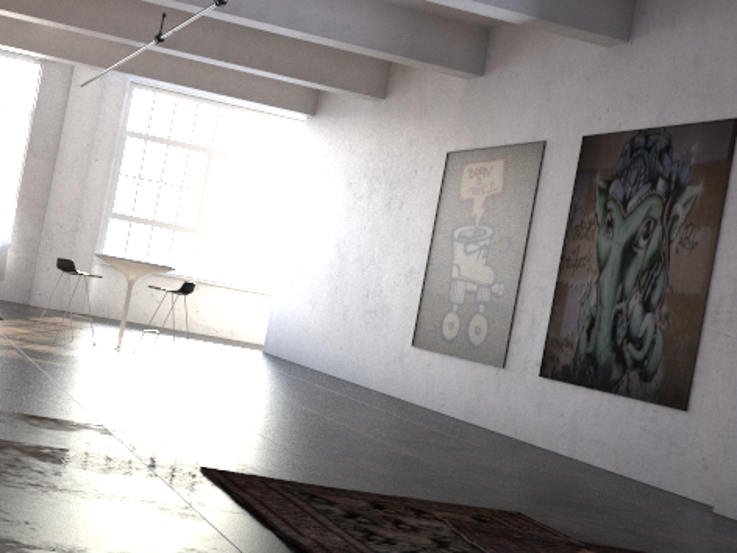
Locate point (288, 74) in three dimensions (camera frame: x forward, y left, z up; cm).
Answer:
(1667, 98, 244)

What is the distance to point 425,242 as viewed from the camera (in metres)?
15.0

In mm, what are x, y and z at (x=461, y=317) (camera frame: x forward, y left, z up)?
(13769, -915, -410)

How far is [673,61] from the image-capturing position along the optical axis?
1093cm

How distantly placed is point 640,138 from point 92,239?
1221 centimetres

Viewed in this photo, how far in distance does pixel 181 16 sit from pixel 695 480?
9.09m

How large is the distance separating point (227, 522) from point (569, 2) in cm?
740

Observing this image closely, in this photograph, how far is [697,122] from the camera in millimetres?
10438

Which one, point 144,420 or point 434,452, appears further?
point 434,452

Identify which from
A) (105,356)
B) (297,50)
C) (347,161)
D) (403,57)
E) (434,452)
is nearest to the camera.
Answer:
(434,452)

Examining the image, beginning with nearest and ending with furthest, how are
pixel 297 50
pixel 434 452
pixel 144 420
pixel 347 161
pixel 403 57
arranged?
1. pixel 144 420
2. pixel 434 452
3. pixel 403 57
4. pixel 297 50
5. pixel 347 161

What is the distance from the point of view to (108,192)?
2173 cm

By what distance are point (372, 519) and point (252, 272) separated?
17.1m

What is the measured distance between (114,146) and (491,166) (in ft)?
30.9

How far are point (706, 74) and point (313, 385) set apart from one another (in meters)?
5.70

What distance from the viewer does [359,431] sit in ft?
32.8

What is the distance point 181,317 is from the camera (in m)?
22.2

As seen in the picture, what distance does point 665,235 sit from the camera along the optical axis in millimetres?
10573

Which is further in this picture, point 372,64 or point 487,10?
point 372,64

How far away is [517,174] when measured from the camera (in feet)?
43.2

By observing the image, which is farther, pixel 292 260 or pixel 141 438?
pixel 292 260

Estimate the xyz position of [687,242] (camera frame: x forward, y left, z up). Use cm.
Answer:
(1028, -234, 25)

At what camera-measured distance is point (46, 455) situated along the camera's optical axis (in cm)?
593
